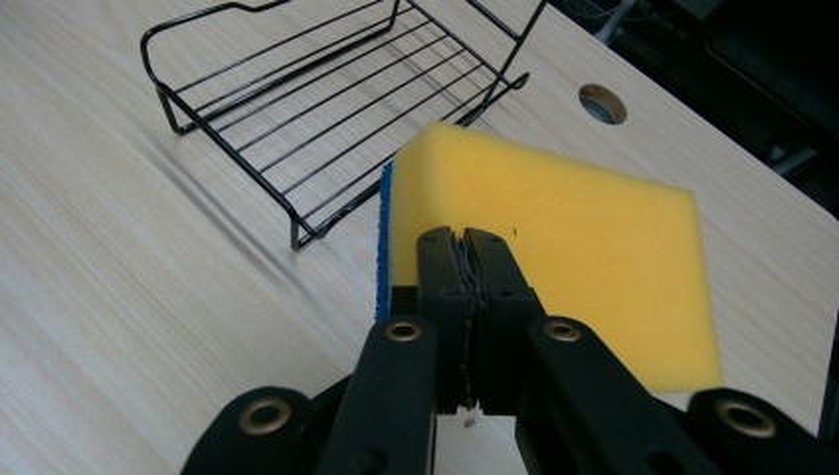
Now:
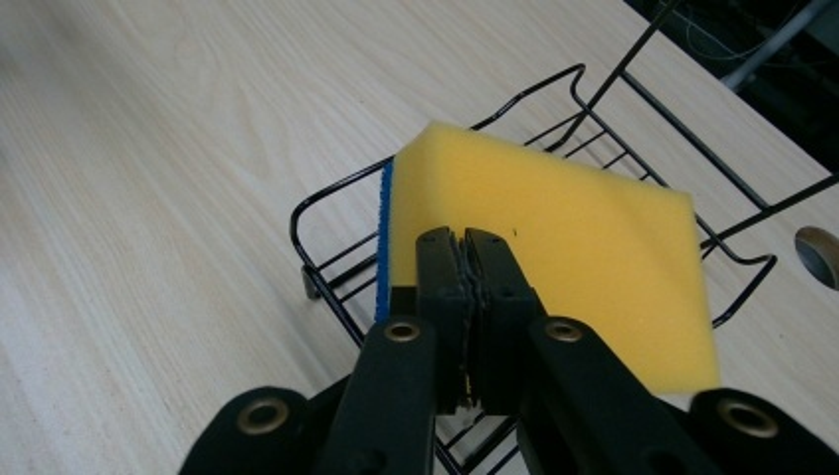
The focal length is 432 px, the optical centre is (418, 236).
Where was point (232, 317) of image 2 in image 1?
[108, 152]
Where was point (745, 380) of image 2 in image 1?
hidden
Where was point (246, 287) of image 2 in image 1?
[119, 132]
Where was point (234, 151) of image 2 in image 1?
[98, 36]
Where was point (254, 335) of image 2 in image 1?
[129, 163]
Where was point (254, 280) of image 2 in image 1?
[125, 126]
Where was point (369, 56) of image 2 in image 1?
out of view
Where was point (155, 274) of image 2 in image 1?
[32, 124]
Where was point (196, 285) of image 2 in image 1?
[73, 131]
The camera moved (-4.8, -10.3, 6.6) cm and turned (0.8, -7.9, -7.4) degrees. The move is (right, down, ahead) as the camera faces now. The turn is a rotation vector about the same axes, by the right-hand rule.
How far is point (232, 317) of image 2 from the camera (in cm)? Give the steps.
In image 1: (108, 152)
Lens distortion: small
Without the rotation = (108, 152) rotated by (-0.8, 7.9, 7.4) degrees = (203, 132)
Parallax in y = 132 - 317 = -185 px
Pixels from centre = 132 - 236 = -104 px
Depth = (focal length * move down - pixels from centre * move ahead) / parallax = (432 * (-10.3) - (-104) * 6.6) / (-185) = (-4449.6 - (-686.4)) / (-185) = -3763.2 / (-185) = 20.3 cm
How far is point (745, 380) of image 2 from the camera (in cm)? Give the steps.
In image 1: hidden, so can't triangulate
Depth by eye ~ 23.8 cm
